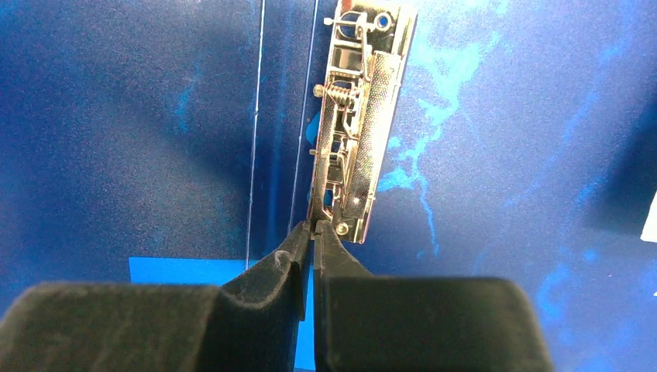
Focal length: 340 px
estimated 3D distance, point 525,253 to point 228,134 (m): 0.153
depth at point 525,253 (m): 0.168
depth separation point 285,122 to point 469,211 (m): 0.021
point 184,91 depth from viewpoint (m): 0.129
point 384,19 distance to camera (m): 0.120
